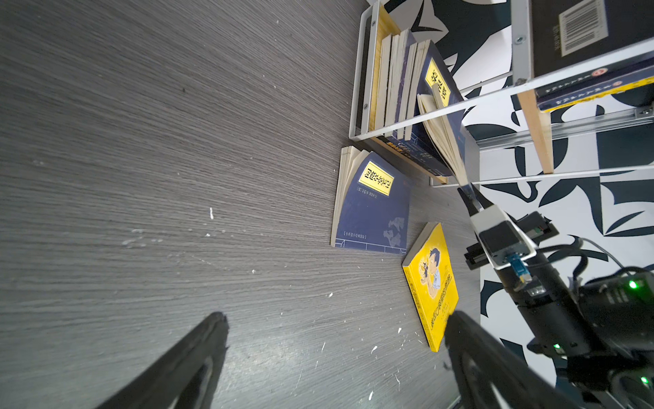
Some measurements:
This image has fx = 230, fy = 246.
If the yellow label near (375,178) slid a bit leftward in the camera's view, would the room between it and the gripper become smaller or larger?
smaller

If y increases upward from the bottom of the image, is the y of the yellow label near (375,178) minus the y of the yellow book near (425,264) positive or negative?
positive

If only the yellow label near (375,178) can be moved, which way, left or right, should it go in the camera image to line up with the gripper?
left

